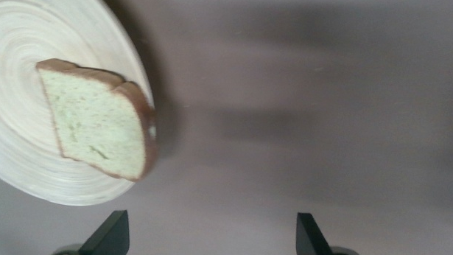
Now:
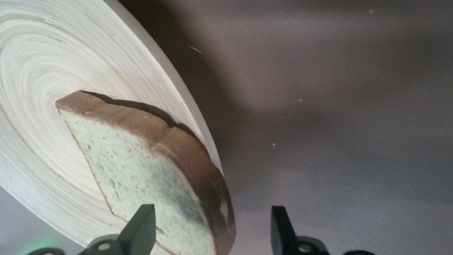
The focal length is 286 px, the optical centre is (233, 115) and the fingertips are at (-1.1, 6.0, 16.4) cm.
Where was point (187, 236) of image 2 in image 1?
[127, 153]
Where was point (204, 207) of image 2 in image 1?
[142, 125]
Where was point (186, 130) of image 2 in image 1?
[135, 84]
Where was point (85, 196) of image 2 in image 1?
[33, 147]
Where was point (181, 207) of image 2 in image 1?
[127, 130]
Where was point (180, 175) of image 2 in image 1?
[130, 106]
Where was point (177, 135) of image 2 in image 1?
[129, 86]
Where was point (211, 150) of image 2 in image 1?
[148, 96]
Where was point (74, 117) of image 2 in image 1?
[51, 74]
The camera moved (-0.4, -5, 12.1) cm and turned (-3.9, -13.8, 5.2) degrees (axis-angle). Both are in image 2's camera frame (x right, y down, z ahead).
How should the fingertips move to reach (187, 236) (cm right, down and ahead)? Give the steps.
Match in image 1: (127, 153)
Lens distortion: small
Corrected for the turn = (127, 153) rotated by (3.9, 13.8, -5.2) degrees = (203, 138)
Disparity in y = 138 - 236 = -98 px
Pixels from centre = 138 - 115 = 23 px
Depth = (focal length * move down - pixels from centre * move ahead) / disparity = (286 * (-5) - 23 * 12.1) / (-98) = (-1430 - 278.3) / (-98) = -1708.3 / (-98) = 17.4 cm
Right of the camera = (x - centre x) * depth / focal length = (187 - 233) * 17.4 / 286 = -2.8 cm
Down from the camera = (y - centre y) * depth / focal length = (236 - 115) * 17.4 / 286 = 7.4 cm
From the fingertips = (right, down, depth) - fingertips = (-2.8, 7.4, 17.4) - (-1.1, 6.0, 16.4) = (-1.7, 1.4, 1.0) cm
Would the fingertips close on that exact spot? maybe
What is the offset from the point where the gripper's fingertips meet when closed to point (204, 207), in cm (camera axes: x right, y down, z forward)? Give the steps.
Match in image 1: (142, 125)
Lens distortion: small
Corrected for the turn = (142, 125) rotated by (3.9, 13.8, -5.2) degrees = (214, 110)
Disparity in y = 110 - 207 = -97 px
Pixels from centre = 110 - 115 = -5 px
Depth = (focal length * move down - pixels from centre * move ahead) / disparity = (286 * (-5) - (-5) * 12.1) / (-97) = (-1430 - (-60.5)) / (-97) = -1369.5 / (-97) = 14.1 cm
Right of the camera = (x - centre x) * depth / focal length = (204 - 233) * 14.1 / 286 = -1.4 cm
Down from the camera = (y - centre y) * depth / focal length = (207 - 115) * 14.1 / 286 = 4.5 cm
From the fingertips = (right, down, depth) - fingertips = (-1.4, 4.5, 14.1) - (-1.1, 6.0, 16.4) = (-0.3, -1.5, -2.3) cm
Would the fingertips close on that exact spot? maybe
